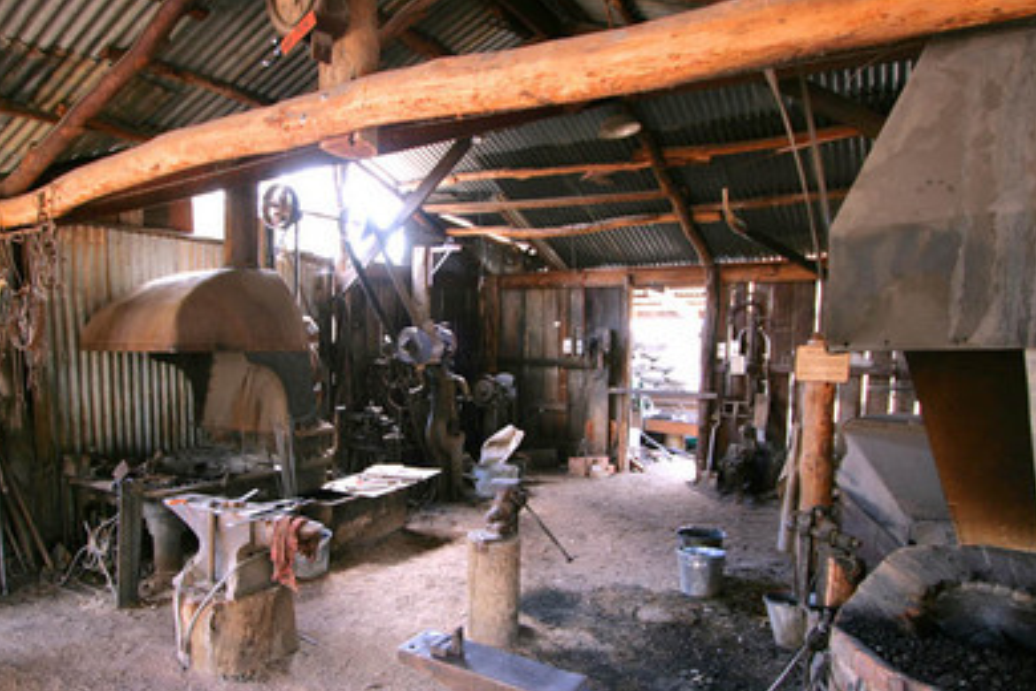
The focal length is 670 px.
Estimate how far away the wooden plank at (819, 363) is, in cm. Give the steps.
Edges: (794, 363), (851, 363)
Physical span ≈ 37.2 cm
Span in the image = 851 − 794 = 57 px
Depth = focal length × physical span ÷ span in the image = 670 × 37.2 ÷ 57 = 437.3 cm
